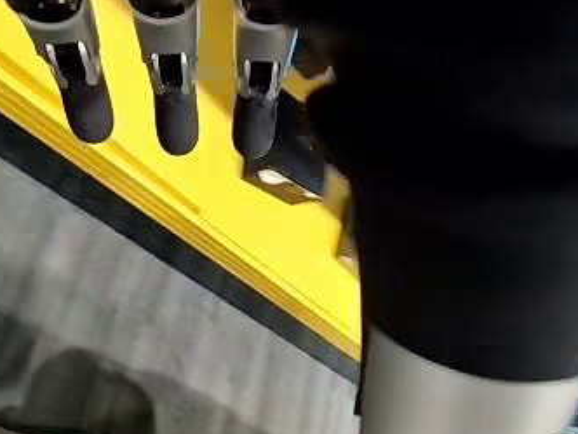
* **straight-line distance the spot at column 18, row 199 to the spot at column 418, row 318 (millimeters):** 558
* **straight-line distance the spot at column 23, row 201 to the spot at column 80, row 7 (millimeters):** 481
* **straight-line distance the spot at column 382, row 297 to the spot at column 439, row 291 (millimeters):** 10
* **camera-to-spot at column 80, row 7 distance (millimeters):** 124
